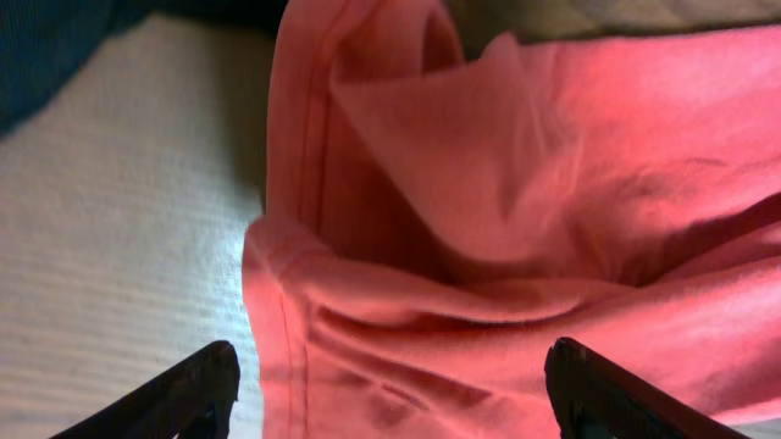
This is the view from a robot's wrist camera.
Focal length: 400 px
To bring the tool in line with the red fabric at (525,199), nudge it right.
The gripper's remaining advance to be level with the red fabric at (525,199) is 65 millimetres.
